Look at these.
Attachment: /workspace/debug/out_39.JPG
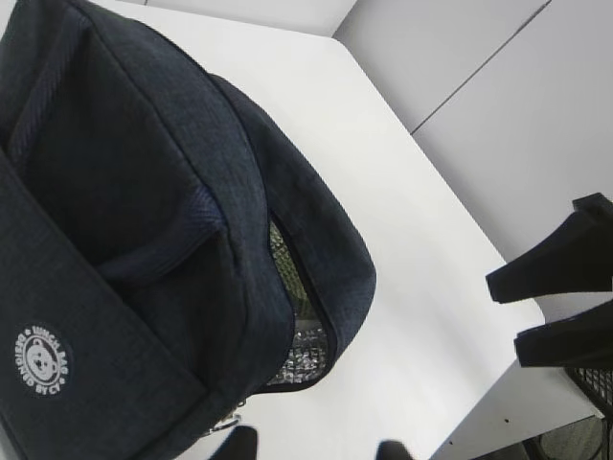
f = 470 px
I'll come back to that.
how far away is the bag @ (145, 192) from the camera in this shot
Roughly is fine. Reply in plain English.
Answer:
By my estimate, the bag @ (145, 192) is 21 cm from the camera.
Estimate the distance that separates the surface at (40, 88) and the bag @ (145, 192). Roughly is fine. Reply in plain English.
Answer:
A straight line from the surface at (40, 88) to the bag @ (145, 192) would be 7 cm long.
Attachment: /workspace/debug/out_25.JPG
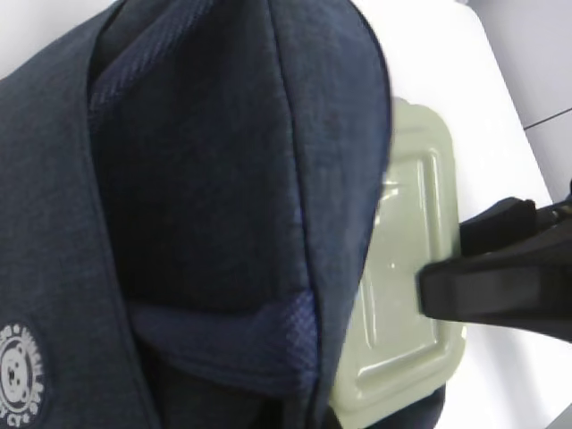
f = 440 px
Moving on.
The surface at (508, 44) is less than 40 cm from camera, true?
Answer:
No.
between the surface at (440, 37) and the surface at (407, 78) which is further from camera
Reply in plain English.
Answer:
Looking at the surface at (440, 37) and the surface at (407, 78), the one further back is the surface at (440, 37).
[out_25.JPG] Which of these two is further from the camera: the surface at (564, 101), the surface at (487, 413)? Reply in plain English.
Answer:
Between the surface at (564, 101) and the surface at (487, 413), the more distant from the lens is the surface at (564, 101).
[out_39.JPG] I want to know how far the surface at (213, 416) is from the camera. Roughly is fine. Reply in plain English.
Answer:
The depth of the surface at (213, 416) is 21 cm.
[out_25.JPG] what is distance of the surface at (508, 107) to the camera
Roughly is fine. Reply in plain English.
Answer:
The depth of the surface at (508, 107) is 69 cm.
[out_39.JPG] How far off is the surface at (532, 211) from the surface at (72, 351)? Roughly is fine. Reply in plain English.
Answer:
The actual distance between the surface at (72, 351) and the surface at (532, 211) is close to 63 cm.
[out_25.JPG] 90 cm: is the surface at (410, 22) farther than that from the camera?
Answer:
No.
